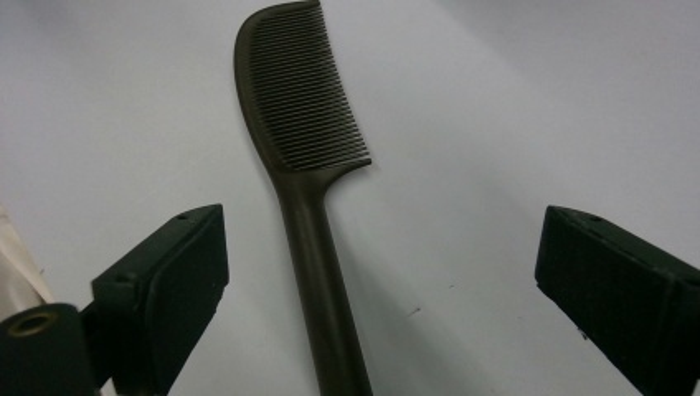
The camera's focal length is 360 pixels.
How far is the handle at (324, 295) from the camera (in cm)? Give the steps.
Physical size: about 1.8 cm
Endpoints: (303, 301), (344, 291)
Size in pixels = sqrt((344 - 303)^2 + (301 - 291)^2) = 42 px
Depth = focal length * physical size / size in pixels = 360 * 1.8 / 42 = 15.4 cm
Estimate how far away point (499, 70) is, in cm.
18.2
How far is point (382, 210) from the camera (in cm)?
16.3
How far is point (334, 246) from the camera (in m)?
0.158
